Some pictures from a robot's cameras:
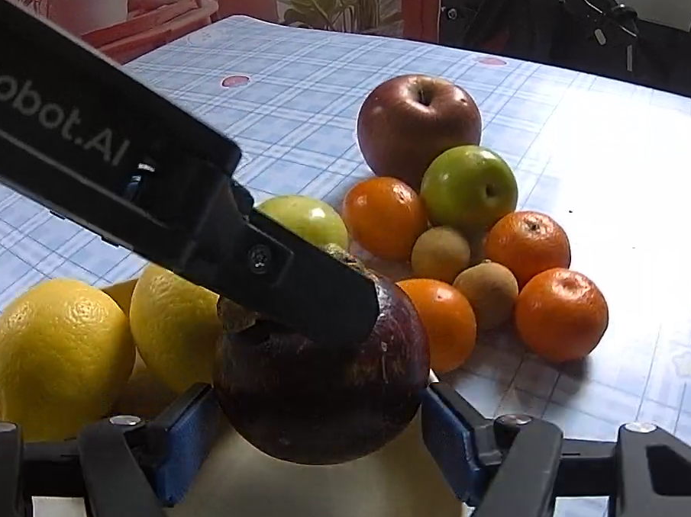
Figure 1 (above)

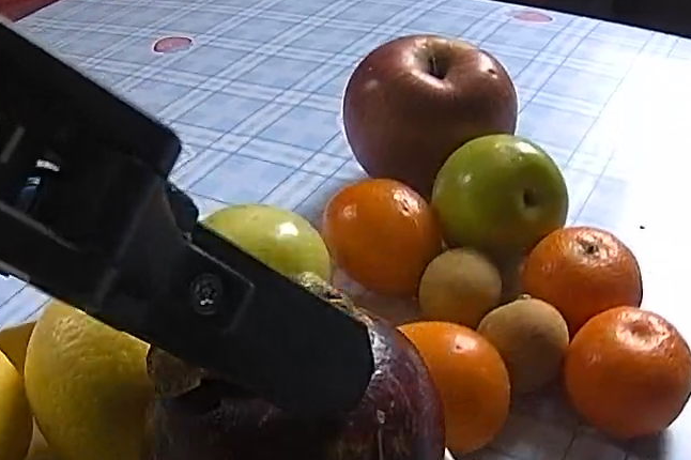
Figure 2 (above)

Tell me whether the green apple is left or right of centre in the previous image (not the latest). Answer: Right.
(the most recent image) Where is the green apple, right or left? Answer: Right.
